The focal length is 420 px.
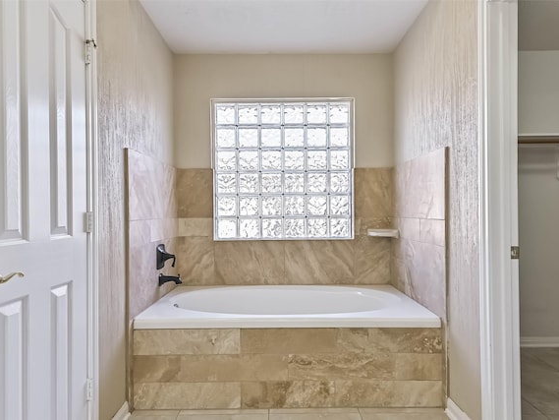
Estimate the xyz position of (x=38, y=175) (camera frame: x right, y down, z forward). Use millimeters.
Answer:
(-841, -120, 1471)

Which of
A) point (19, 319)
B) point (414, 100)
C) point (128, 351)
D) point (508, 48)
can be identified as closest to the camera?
point (19, 319)

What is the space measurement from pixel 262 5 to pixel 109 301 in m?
1.96

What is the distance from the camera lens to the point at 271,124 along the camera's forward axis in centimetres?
347

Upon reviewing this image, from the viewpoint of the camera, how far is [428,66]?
2616mm

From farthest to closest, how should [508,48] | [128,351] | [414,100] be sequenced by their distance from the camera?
[414,100]
[128,351]
[508,48]

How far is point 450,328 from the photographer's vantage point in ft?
7.40

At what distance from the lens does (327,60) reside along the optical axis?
3442 mm

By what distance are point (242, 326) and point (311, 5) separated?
1.99m

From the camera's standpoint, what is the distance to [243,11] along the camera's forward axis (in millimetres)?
2711

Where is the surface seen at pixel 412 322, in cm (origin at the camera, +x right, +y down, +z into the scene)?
(73, 62, 233)

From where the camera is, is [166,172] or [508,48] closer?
[508,48]

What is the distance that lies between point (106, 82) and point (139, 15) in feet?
2.64

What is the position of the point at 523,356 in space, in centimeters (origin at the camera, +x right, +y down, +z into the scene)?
(183, 110, 316)

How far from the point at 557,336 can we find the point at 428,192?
6.42 ft

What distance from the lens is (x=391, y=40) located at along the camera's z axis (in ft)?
10.5

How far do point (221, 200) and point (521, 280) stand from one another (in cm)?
252

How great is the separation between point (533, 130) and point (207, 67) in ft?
8.48

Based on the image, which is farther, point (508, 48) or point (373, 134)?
point (373, 134)

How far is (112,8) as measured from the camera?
2.16 meters

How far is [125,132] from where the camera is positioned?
2310 millimetres

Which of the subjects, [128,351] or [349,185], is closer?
[128,351]

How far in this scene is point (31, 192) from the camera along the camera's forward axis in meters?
1.43
